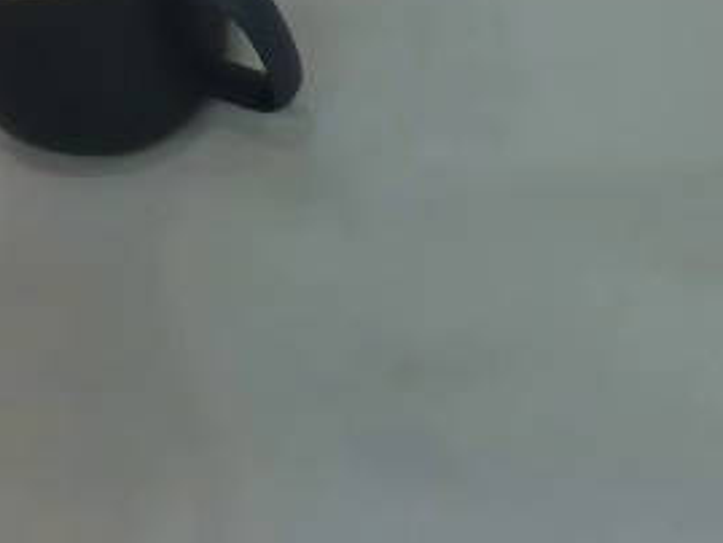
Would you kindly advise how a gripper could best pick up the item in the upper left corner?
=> Grasp it gently by the handle.
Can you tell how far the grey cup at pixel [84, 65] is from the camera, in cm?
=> roughly 55.4 cm
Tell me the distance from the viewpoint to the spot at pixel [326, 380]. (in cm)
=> roughly 54.3 cm
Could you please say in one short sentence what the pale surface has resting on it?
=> A dark mug is resting on the pale surface.
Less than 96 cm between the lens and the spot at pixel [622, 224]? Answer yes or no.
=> yes
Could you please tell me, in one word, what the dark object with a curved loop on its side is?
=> Mug
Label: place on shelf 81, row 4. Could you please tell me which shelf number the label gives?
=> Shelf 81
